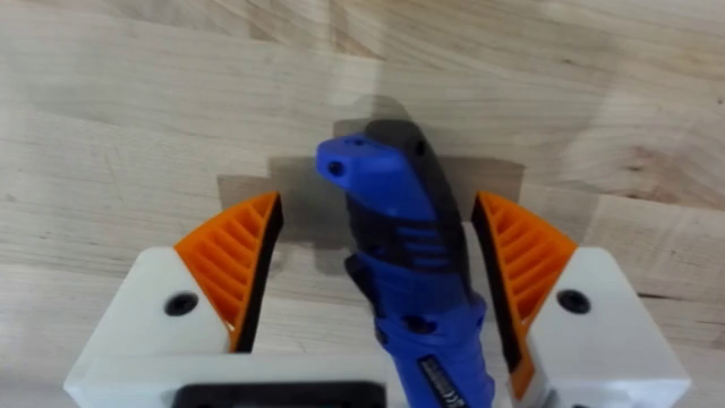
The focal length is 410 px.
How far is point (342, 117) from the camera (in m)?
0.186
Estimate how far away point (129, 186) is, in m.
0.202
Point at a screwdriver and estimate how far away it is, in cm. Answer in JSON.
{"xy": [414, 285], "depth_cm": 18.3}
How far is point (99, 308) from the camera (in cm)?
23.9
